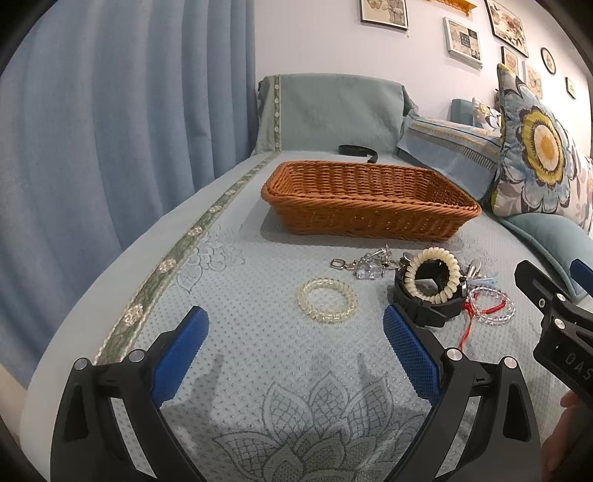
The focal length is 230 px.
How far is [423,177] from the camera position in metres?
0.368

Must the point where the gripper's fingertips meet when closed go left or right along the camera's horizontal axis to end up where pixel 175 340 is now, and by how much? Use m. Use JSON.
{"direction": "left", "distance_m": 0.049}

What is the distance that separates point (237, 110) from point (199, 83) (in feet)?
1.402

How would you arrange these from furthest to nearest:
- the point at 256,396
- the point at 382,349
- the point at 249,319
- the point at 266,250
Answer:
the point at 266,250 → the point at 249,319 → the point at 382,349 → the point at 256,396

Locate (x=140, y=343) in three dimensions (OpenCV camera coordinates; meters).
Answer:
(-0.136, 0.086, 0.153)

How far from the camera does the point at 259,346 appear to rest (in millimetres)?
159

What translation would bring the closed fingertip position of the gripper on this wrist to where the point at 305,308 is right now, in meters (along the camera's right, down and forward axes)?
(0.009, 0.020, 0.060)

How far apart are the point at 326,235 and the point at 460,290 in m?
0.179

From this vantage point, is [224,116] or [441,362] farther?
[224,116]

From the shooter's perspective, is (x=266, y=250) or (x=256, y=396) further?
(x=266, y=250)

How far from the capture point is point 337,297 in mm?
201

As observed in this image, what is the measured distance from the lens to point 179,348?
0.078m

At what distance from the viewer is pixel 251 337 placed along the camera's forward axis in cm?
16.5

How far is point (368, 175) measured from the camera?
0.383m

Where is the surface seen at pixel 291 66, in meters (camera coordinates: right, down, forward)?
(-0.025, -1.043, 1.038)

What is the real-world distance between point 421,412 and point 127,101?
633 mm

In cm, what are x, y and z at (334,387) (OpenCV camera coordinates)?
(2.5, 9.4, 12.8)

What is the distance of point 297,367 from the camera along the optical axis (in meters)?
0.143

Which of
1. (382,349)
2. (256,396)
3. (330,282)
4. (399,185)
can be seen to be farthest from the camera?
(399,185)

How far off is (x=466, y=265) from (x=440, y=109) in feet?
4.640

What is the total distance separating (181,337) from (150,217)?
493 millimetres

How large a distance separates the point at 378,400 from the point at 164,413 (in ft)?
0.473

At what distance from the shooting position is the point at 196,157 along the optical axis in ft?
2.208

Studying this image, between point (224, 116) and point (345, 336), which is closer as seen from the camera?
point (345, 336)

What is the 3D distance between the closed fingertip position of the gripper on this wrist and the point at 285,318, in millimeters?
58

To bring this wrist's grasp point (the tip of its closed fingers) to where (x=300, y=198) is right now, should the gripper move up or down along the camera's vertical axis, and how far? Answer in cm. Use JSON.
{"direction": "up", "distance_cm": 8.4}

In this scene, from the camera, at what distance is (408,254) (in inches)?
9.12
